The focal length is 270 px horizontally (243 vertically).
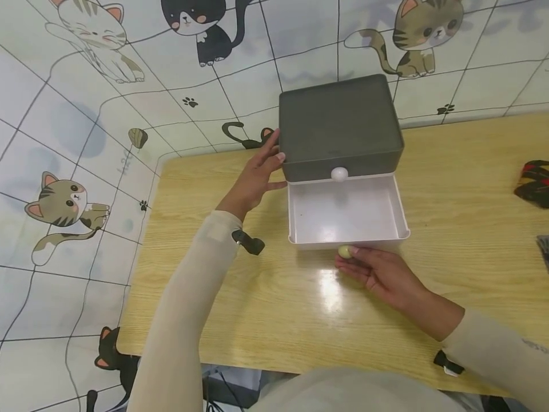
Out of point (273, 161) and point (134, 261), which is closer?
point (273, 161)

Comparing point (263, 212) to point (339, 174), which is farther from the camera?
point (263, 212)

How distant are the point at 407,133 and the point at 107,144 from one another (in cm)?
71.6

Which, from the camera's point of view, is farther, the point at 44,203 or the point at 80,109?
the point at 80,109

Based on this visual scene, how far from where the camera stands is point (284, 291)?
22.48 inches

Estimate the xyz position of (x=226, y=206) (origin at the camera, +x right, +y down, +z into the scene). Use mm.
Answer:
(-82, 0, 461)

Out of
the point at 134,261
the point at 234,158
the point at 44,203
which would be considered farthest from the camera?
the point at 234,158

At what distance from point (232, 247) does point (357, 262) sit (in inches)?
8.91

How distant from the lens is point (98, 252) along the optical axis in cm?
56.3

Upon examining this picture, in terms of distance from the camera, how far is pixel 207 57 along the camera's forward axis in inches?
19.85

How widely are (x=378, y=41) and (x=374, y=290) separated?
0.499 meters

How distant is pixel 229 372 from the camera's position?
109.7 cm

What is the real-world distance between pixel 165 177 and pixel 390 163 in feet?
2.012

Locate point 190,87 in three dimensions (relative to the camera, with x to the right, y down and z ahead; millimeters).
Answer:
(-177, -278, 560)

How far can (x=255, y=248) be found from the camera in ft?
1.564

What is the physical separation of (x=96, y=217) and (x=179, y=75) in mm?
374

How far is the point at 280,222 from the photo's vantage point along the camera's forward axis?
26.02 inches

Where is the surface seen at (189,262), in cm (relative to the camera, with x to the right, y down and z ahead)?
(-12.9, 9.6, 40.1)

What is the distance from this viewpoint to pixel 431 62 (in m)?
0.563

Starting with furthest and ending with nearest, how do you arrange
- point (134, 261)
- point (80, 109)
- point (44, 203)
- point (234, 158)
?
point (234, 158)
point (134, 261)
point (80, 109)
point (44, 203)

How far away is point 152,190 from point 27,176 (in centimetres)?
34.9

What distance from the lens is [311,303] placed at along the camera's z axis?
0.548 m

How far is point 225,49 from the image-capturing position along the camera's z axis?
1.644 ft
